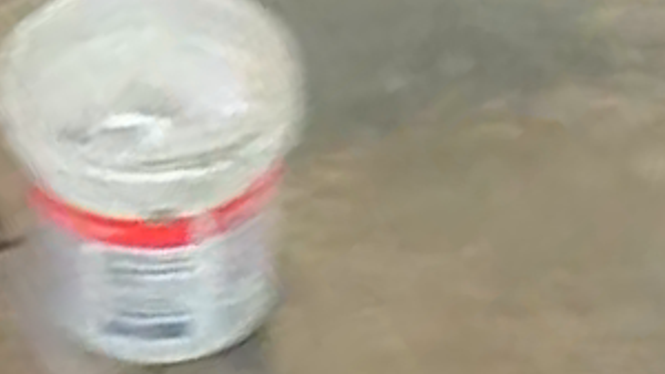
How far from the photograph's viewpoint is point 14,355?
1573 millimetres

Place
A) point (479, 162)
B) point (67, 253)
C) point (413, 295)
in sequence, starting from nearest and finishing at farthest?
point (67, 253)
point (413, 295)
point (479, 162)

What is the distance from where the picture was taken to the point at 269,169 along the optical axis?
50.65 inches

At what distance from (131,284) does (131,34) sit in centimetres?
28.1

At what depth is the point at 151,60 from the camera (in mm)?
1417

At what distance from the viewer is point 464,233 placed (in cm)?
188.5

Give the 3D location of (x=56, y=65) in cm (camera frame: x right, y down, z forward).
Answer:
(-30.1, -13.3, 137.5)

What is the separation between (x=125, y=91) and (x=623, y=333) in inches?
30.94

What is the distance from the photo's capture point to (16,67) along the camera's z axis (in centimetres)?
136.0

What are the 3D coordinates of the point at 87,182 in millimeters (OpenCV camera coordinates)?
(-238, -4, 1216)

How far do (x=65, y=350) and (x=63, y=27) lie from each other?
35.5 cm

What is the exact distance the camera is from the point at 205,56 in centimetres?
143.9

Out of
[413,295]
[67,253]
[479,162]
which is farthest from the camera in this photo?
[479,162]

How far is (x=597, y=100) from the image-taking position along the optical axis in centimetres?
216.8

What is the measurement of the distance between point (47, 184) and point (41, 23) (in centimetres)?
23.7

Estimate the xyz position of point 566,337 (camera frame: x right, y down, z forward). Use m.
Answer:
(0.327, 0.211, 1.735)

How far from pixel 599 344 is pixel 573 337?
38 millimetres

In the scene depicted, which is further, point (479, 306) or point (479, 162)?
point (479, 162)

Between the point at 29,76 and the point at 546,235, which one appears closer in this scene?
the point at 29,76

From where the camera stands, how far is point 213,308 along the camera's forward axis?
1.37 m

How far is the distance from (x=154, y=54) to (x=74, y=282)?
0.27 meters

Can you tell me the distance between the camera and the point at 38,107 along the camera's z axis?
1.39 m
